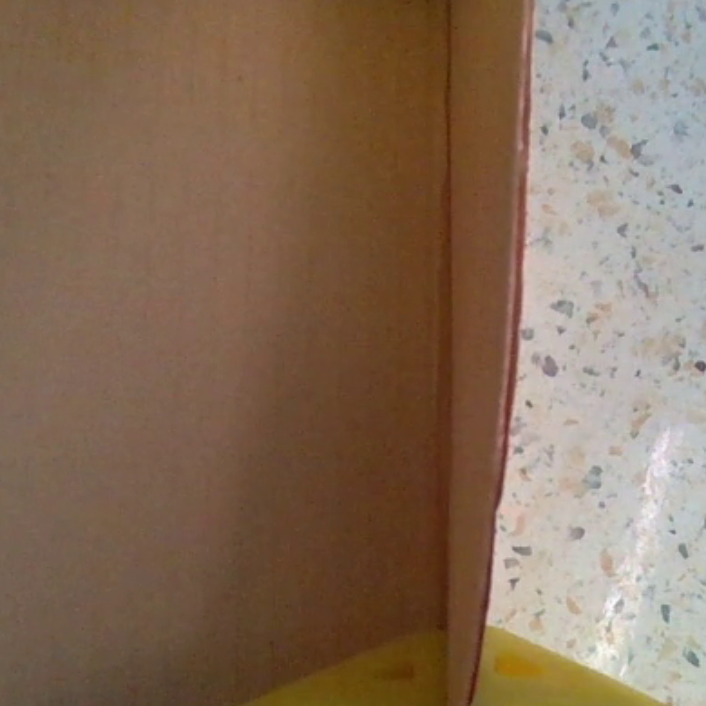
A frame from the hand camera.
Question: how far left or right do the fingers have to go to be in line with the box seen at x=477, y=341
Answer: It's 0.3 cm to the right.

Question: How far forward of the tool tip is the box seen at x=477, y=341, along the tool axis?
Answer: About 2.0 cm, forward only.

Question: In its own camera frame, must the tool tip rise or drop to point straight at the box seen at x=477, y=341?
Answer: Needs to go up.

